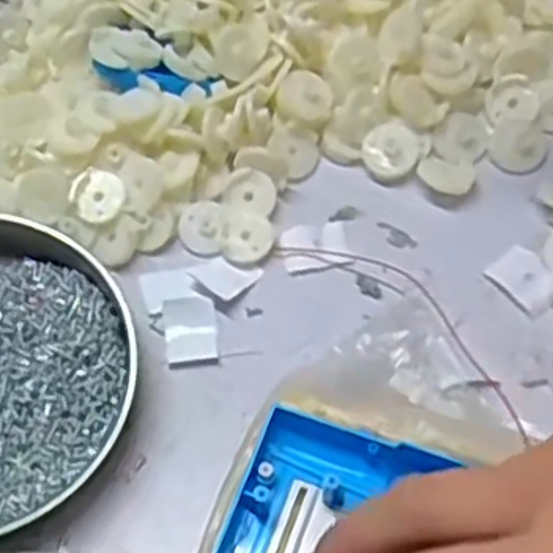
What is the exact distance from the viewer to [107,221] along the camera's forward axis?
1.292 ft

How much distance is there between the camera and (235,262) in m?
0.395

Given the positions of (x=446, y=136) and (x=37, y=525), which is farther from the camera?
(x=446, y=136)

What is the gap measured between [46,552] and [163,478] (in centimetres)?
5.1

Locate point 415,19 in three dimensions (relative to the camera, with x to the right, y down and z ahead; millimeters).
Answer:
(59, -110, 429)

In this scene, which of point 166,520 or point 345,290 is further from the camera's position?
point 345,290

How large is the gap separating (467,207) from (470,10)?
9.6 cm

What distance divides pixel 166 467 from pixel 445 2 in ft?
0.814

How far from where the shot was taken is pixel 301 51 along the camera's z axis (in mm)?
423

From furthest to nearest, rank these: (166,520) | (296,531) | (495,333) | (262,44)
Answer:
(262,44)
(495,333)
(166,520)
(296,531)

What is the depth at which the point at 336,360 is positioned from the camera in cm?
35.9

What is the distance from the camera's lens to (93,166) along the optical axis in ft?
1.326

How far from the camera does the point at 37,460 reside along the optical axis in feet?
1.130

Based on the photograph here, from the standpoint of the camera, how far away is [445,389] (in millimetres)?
361

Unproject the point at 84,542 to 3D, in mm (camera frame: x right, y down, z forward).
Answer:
(-70, 97, 332)

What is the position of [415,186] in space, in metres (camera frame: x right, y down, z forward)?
(0.058, -0.037, 0.413)

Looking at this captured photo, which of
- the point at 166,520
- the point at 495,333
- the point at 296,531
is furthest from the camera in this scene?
the point at 495,333

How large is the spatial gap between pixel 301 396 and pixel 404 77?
0.549 ft

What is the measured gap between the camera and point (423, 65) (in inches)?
17.00

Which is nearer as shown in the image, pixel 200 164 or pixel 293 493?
pixel 293 493

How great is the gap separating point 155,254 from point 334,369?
0.319 ft

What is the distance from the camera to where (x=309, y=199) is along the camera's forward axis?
1.368ft

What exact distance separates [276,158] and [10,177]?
11.4 cm
